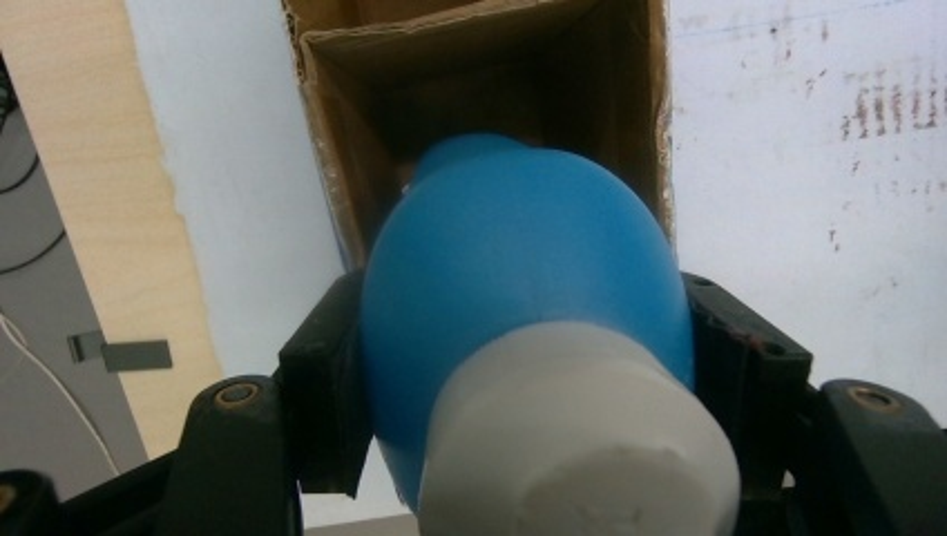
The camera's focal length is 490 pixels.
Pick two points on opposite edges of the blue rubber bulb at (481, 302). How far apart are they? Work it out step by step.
True span ~ 5.5 cm
Edge pixels: (365, 355), (654, 226)
Apparent span = sqrt((654 - 365)**2 + (355 - 226)**2) = 316 px
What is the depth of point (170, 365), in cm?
34.1
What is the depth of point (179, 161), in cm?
30.1
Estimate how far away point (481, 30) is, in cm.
15.2
